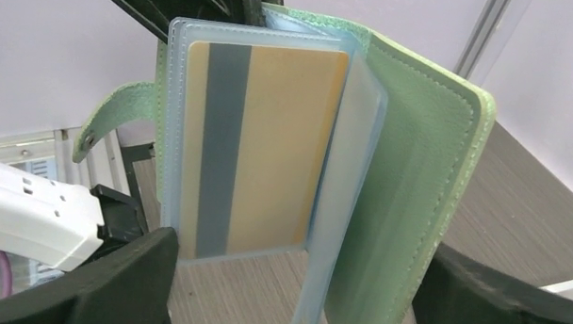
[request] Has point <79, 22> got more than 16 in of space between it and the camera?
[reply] yes
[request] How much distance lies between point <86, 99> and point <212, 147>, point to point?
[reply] Roughly 58.1 cm in a straight line.
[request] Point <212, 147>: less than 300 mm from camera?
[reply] yes
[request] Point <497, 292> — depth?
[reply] Maybe 8.5 cm.
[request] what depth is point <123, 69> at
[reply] About 62.3 cm.
